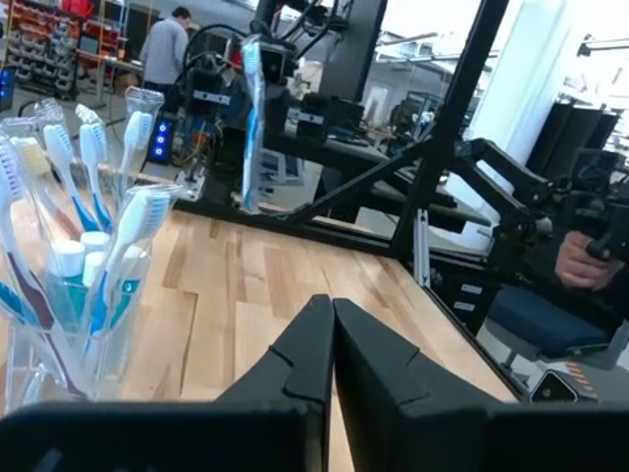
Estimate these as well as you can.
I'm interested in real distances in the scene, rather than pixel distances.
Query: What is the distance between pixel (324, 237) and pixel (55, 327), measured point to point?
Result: The segment joining pixel (324, 237) and pixel (55, 327) has a length of 47.7 centimetres.
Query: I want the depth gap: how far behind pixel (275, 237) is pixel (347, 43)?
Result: Taking pixel (275, 237) as the reference, pixel (347, 43) is farther away by 41.4 centimetres.
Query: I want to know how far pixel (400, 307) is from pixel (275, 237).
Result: From pixel (400, 307) to pixel (275, 237) it is 20.4 centimetres.
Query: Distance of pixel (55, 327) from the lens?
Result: Pixel (55, 327) has a depth from the camera of 21.3 centimetres.
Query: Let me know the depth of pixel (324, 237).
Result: Relative to the camera, pixel (324, 237) sits at a depth of 66.4 centimetres.
